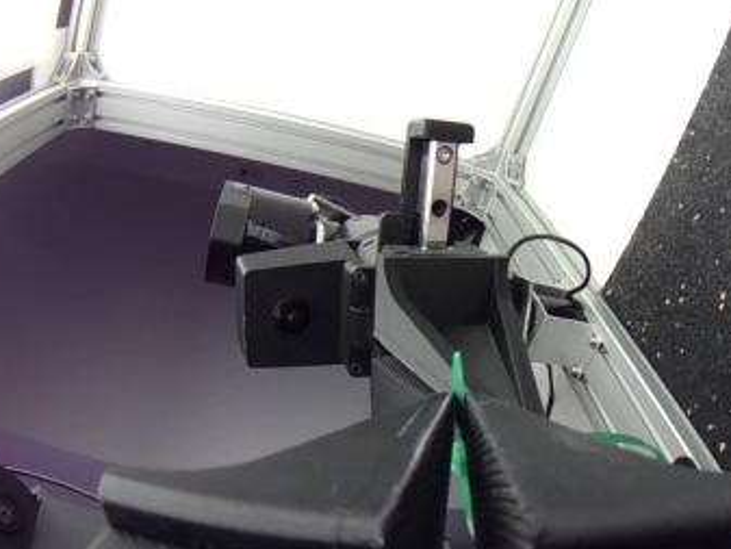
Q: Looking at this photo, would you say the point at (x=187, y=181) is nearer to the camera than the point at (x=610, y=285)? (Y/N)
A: N
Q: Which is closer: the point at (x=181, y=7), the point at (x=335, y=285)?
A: The point at (x=335, y=285), it seems.
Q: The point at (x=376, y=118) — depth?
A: Depth: 0.773m.
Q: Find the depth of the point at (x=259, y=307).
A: Maybe 0.200m.
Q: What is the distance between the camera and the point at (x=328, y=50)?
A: The camera is 0.712m from the point at (x=328, y=50).
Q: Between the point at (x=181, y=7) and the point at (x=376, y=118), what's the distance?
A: That's roughly 0.376m.
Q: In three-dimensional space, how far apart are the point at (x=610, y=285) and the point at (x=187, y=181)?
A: That's roughly 2.773m.
